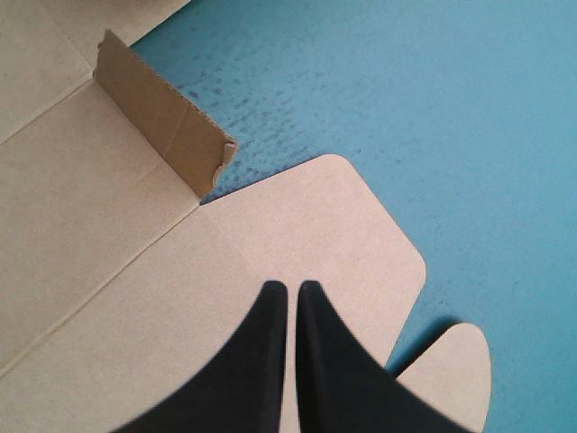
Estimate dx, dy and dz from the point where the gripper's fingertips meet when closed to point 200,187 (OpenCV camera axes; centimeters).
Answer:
(-5.3, -3.7, 14.5)

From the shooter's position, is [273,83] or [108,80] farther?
[273,83]

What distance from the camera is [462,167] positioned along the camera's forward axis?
34.7 centimetres

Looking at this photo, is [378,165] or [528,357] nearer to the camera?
[378,165]

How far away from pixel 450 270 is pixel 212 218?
18.7cm

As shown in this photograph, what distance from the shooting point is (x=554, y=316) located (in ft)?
1.23

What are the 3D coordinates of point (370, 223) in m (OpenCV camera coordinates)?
(0.060, 0.020, 0.324)

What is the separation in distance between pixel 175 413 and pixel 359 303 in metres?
0.27

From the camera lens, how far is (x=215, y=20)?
28.9 centimetres

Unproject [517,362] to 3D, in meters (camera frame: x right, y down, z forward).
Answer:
(0.185, 0.134, 0.362)

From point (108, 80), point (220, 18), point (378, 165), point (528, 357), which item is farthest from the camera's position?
point (528, 357)

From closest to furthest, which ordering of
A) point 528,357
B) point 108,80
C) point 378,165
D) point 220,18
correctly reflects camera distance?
point 108,80 → point 220,18 → point 378,165 → point 528,357

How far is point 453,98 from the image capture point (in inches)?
13.52

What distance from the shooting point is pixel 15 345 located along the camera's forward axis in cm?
25.7

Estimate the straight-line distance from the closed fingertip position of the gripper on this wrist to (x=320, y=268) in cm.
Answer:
19.2

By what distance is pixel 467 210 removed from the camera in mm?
348

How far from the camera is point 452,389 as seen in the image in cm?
34.4

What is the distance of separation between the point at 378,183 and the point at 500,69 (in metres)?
0.14

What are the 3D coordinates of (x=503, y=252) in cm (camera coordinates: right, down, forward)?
(17.3, 4.5, 35.9)

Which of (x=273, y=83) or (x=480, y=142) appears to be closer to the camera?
(x=273, y=83)

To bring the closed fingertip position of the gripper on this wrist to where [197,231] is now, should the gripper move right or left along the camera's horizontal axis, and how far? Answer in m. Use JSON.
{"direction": "left", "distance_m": 0.059}

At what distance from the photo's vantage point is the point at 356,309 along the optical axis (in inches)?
12.65

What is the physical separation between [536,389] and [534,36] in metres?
0.29

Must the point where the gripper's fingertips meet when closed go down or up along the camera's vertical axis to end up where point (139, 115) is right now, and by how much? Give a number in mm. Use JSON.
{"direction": "up", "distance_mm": 79}

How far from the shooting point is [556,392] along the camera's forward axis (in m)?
0.37

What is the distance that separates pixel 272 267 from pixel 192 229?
0.06 meters

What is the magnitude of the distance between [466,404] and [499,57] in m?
0.27
